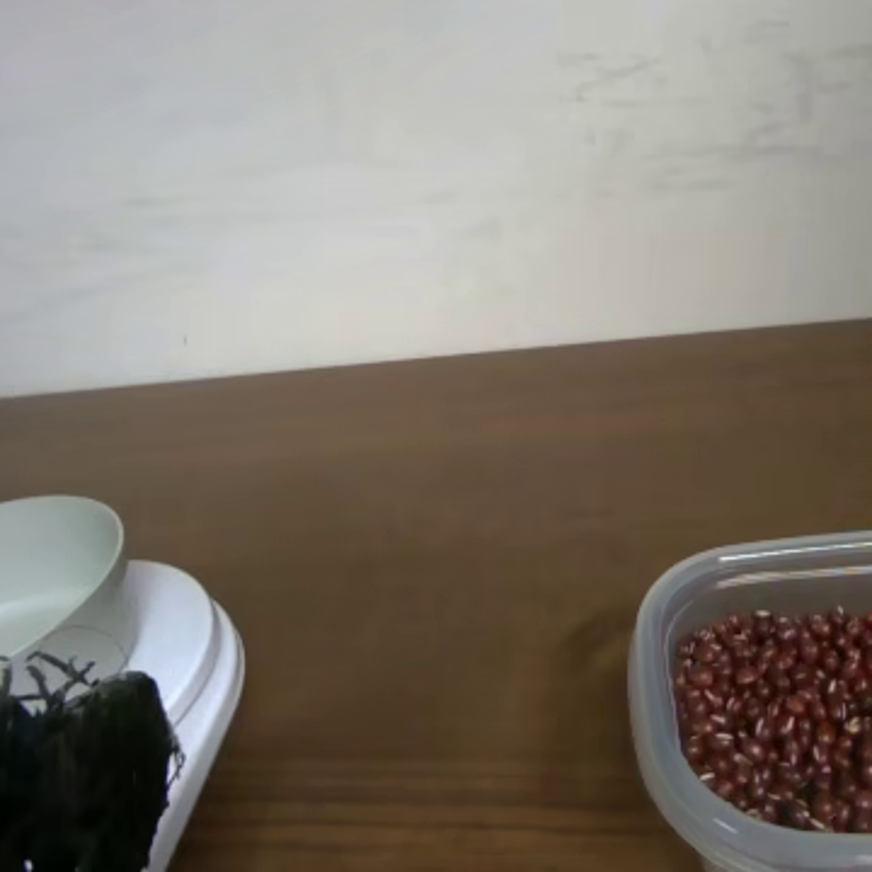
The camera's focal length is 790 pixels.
Is the scale at (187, 652) less than 20 cm from where the fingers end?
A: No
B: Yes

A

